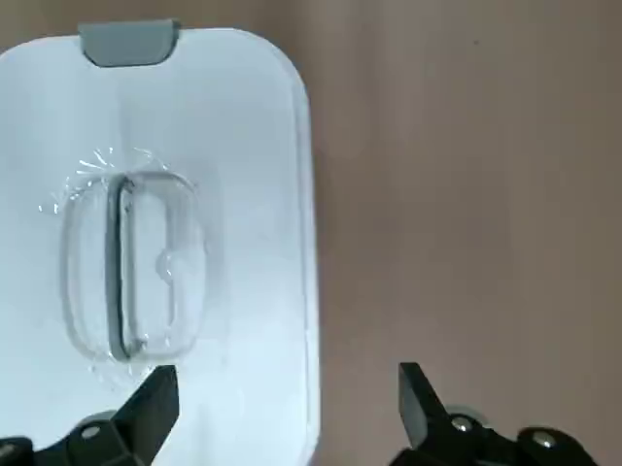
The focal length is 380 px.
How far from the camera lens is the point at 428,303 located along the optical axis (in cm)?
38.2

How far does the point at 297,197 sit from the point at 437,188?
0.618 feet

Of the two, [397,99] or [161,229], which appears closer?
[161,229]

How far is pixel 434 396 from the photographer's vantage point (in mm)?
111

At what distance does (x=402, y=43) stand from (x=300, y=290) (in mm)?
287

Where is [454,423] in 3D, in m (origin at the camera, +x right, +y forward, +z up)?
(0.036, 0.095, -0.048)

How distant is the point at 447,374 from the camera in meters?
0.383

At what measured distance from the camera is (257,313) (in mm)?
257

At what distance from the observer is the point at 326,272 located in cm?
38.5

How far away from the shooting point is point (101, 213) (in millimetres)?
259

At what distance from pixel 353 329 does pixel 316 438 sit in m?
0.138

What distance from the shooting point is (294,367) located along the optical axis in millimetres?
256

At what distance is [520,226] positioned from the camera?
1.241 ft

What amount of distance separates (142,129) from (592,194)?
417 mm

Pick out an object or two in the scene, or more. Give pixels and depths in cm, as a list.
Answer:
- lid (160, 208): 25.8 cm
- loop handle (114, 267): 24.7 cm

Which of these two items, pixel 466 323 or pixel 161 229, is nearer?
pixel 161 229

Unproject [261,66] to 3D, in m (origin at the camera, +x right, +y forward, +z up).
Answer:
(-0.034, 0.257, 0.115)

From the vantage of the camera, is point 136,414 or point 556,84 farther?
point 556,84
